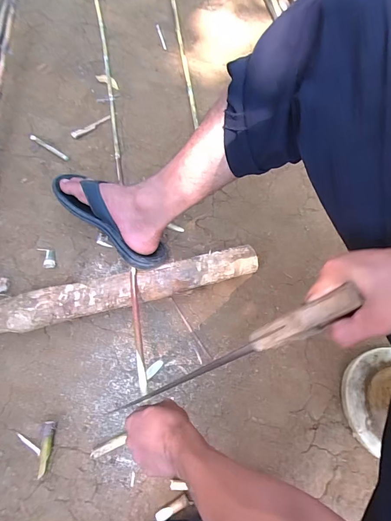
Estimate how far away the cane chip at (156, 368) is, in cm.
59.0
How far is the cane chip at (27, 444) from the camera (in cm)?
53.5
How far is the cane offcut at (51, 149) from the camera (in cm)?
79.1
